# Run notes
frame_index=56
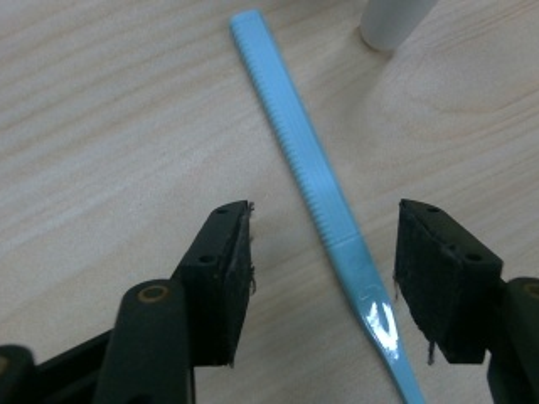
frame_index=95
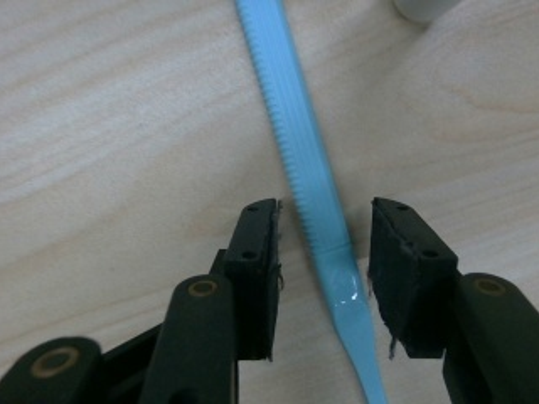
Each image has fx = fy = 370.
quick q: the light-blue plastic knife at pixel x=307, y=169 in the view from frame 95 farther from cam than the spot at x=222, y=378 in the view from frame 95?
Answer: Yes
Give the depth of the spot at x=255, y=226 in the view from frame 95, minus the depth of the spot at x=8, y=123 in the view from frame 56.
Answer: -4.4 centimetres
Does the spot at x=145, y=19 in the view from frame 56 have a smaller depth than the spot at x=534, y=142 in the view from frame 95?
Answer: No
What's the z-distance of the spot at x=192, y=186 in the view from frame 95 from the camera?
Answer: 11.3 centimetres
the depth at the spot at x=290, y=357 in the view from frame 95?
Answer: 12.0 centimetres
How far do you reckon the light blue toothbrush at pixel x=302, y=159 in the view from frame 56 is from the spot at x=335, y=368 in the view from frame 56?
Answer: 7.1 centimetres
